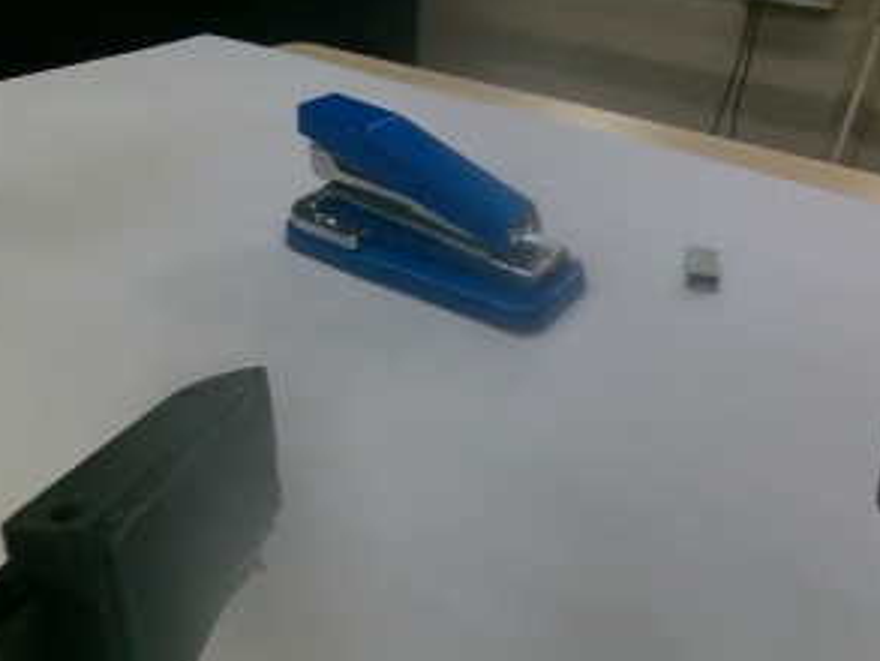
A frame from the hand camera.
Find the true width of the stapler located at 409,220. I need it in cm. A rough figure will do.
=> 6 cm
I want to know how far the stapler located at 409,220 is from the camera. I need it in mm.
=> 269 mm
